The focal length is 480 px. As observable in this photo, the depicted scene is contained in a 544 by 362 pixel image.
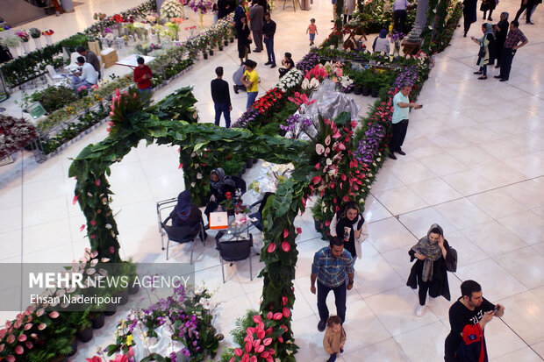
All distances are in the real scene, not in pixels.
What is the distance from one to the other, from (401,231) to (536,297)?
1908 mm

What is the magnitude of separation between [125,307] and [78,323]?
2.34ft

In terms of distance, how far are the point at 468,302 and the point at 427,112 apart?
674 centimetres

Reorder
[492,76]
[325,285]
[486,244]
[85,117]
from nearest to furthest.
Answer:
[325,285]
[486,244]
[85,117]
[492,76]

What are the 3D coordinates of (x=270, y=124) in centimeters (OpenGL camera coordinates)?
(-3, 109, -912)

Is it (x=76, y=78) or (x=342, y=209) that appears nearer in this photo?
(x=342, y=209)

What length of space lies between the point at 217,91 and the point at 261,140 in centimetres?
441

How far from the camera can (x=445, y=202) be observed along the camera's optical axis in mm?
7605

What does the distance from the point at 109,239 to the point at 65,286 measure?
0.73m

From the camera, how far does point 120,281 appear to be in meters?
5.98

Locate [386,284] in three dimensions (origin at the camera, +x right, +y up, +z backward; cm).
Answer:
(148, -134, -618)

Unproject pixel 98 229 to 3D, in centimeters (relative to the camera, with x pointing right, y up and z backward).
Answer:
(-203, -57, -562)

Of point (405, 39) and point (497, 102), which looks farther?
point (405, 39)

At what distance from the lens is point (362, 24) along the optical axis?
1537cm

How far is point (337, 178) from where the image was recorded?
5574mm

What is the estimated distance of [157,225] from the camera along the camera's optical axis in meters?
7.39

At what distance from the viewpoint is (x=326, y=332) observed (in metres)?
4.89

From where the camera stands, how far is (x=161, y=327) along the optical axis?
5.19 m

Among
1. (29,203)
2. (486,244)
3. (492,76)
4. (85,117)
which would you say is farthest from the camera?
(492,76)

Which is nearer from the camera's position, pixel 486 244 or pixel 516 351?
pixel 516 351

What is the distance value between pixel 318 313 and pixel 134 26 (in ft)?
37.8

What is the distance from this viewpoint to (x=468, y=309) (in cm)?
439

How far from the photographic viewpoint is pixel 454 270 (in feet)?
17.2
